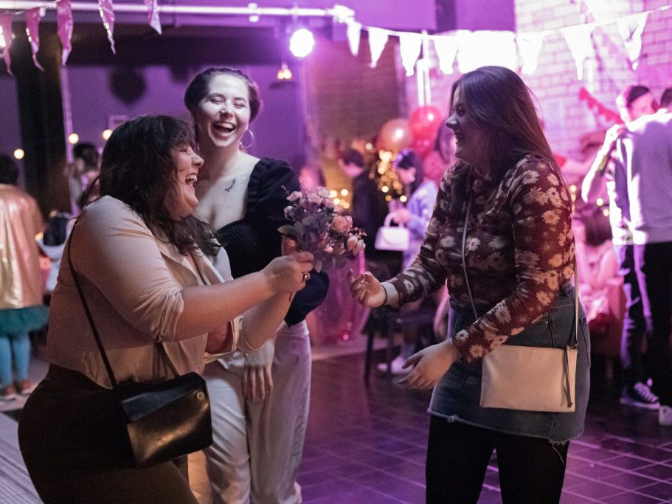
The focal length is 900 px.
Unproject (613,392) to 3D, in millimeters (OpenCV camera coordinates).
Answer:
(1930, 981, 6274)

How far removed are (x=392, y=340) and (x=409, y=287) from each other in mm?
4453

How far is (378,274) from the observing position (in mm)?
7001

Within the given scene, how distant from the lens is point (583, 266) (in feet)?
21.3

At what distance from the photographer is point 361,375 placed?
7.37m

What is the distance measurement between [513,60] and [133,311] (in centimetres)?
722

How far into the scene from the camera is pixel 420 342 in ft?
23.7

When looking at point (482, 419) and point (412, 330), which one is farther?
point (412, 330)

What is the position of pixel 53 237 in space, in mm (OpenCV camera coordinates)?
(-2532, -132, 8140)

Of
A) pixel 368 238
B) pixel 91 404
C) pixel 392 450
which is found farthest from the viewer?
pixel 368 238

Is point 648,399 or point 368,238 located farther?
point 368,238

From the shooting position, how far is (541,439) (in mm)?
2451

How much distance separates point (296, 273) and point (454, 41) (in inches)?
249

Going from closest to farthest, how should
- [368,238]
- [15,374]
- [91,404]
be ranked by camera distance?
[91,404]
[15,374]
[368,238]

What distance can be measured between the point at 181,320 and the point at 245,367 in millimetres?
900

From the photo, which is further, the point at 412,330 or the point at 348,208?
the point at 348,208

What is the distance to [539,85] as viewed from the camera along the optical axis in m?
8.67

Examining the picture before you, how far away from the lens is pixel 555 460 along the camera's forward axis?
2466 millimetres

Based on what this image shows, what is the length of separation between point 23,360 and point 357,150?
4315mm

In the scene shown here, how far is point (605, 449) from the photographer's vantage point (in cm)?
500

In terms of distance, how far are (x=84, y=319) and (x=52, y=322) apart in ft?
0.37

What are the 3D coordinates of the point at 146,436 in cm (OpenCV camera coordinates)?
(-43, 42, 204)

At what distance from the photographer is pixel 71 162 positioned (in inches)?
350
